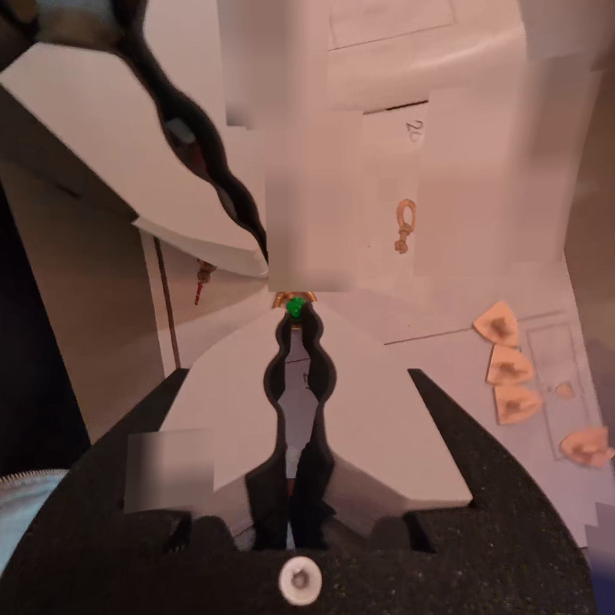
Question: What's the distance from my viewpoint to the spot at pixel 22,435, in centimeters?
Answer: 22.1

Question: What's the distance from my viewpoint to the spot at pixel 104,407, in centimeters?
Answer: 14.8

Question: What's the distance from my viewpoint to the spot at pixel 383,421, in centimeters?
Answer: 7.7

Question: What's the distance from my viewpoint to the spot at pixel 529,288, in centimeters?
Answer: 15.2

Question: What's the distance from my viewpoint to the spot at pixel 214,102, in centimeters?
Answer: 11.3

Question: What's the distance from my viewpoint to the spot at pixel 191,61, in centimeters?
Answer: 10.8

